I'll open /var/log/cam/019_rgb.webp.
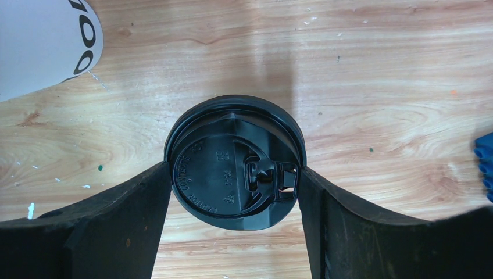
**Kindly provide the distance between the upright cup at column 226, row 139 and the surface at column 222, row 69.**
About 7.8 cm

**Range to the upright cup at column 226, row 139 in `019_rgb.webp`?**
About 13.3 cm

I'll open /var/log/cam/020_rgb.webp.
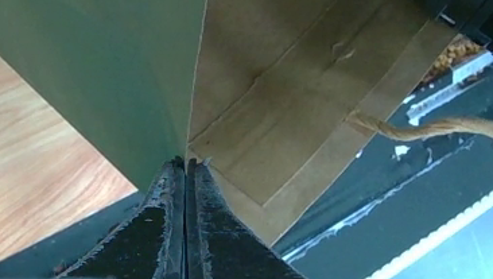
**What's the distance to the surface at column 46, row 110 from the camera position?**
About 35.5 cm

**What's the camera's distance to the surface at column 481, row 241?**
About 54.8 cm

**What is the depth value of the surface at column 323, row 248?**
About 46.2 cm

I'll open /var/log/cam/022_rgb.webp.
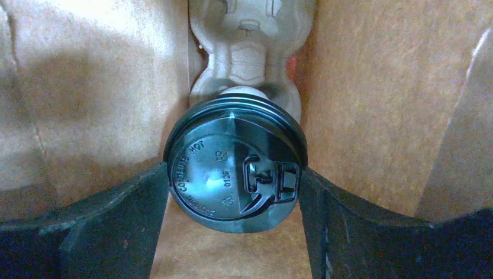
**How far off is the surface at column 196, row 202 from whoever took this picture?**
About 15.0 cm

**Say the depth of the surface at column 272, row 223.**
About 14.9 cm

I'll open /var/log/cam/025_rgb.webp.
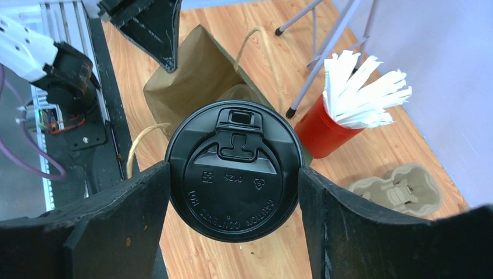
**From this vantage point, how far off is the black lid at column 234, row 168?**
About 14.0 cm

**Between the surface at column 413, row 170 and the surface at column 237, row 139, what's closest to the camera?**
The surface at column 237, row 139

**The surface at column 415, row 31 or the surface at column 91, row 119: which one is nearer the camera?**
The surface at column 91, row 119

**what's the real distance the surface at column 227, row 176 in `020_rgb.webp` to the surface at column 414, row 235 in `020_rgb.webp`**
About 31.2 cm

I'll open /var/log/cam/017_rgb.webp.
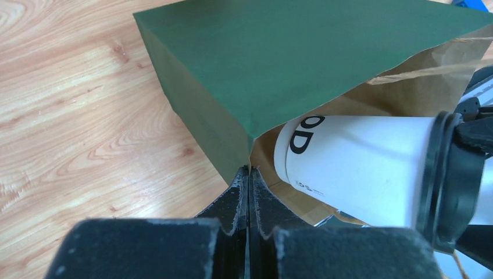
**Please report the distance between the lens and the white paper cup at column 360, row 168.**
About 15.0 cm

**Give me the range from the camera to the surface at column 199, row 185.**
About 38.7 cm

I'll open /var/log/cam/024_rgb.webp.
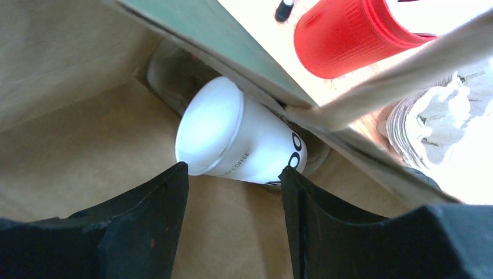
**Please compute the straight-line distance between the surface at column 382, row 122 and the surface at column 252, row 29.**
About 24.1 cm

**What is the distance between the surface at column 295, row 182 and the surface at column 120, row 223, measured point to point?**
About 7.0 cm

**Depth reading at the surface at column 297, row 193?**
About 10.1 cm

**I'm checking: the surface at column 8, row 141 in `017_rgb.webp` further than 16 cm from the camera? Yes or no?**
Yes

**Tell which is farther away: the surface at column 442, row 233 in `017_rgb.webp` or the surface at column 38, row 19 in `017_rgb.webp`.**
The surface at column 38, row 19 in `017_rgb.webp`

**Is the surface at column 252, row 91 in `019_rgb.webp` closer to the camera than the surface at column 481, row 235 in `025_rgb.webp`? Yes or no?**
No

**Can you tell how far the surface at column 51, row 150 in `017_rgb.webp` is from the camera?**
About 33.2 cm

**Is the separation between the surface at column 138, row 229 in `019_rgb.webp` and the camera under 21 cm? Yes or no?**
Yes

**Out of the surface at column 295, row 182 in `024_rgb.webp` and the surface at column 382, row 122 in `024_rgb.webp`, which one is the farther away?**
The surface at column 382, row 122 in `024_rgb.webp`

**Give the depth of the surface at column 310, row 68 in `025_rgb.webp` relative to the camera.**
About 65.4 cm

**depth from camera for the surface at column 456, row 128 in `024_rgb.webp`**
About 35.8 cm

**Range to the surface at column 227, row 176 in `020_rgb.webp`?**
About 23.8 cm

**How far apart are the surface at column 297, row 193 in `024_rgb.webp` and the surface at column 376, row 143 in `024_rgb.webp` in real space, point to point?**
About 35.2 cm

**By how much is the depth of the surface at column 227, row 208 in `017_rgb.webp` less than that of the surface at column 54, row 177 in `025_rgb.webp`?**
36.9 cm

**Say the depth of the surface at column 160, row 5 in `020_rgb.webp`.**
About 11.0 cm

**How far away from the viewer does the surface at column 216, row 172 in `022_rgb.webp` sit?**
About 14.2 cm

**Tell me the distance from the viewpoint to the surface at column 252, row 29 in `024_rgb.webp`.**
About 34.0 cm

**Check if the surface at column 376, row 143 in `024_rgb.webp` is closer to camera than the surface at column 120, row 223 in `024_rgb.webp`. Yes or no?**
No

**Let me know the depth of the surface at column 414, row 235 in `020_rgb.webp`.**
About 50.6 cm

